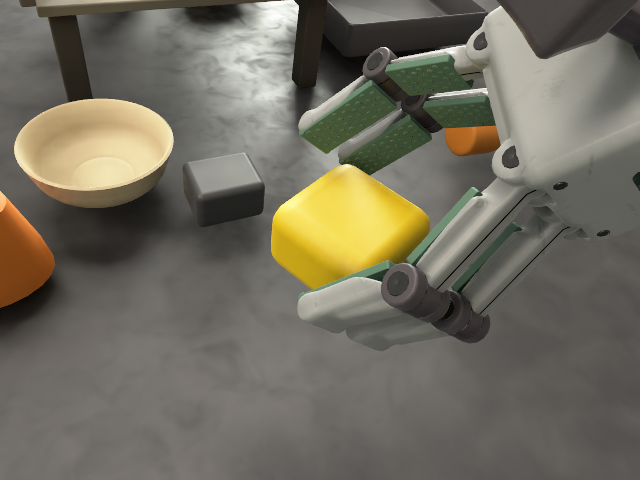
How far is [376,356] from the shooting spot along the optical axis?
421 millimetres

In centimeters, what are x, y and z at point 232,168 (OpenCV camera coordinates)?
(-7.5, -6.1, 46.1)

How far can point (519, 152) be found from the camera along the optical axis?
0.560 ft

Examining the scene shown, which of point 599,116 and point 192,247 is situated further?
point 192,247

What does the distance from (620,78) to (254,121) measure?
1.606 ft

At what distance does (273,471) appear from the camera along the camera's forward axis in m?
0.351

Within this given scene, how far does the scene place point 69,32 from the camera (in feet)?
1.659

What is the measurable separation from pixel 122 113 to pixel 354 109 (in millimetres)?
319

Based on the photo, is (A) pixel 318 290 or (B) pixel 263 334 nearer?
(A) pixel 318 290

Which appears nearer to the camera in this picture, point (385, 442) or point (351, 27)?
point (385, 442)

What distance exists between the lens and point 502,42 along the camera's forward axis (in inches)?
7.57

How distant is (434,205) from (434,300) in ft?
1.234

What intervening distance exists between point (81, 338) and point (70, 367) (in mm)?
24

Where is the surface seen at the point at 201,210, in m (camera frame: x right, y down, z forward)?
(-0.097, -0.024, 0.443)

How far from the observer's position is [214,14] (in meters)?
0.772

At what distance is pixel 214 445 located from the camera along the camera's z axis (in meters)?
0.358

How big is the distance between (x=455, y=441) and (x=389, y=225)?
0.690 ft

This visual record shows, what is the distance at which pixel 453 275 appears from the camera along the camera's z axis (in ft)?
0.612

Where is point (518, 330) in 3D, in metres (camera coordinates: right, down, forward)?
(0.167, 0.076, 0.456)

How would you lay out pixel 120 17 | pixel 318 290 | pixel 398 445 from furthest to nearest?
1. pixel 120 17
2. pixel 398 445
3. pixel 318 290

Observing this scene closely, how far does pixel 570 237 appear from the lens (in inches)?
7.94

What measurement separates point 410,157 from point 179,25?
37.9cm

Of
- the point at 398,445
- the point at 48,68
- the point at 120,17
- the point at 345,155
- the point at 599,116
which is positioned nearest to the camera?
the point at 599,116
